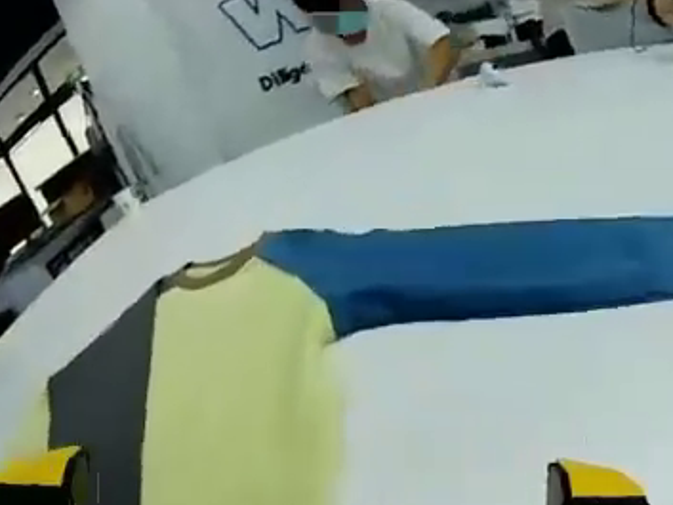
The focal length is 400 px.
Operator: Pick the nearer of the table at (626,393) and the blue sleeve at (511,269).
Robot: the table
Operator: Which of the point at (157,172) and the shirt at (225,469) is at the greater distance from the camera?
Robot: the point at (157,172)
Operator: Work out how far the table at (626,393) is from the shirt at (225,469).
Robot: 21.8 cm
Operator: I'd like the distance from the camera to the grey sleeve at (107,433).
Robot: 26.1 cm
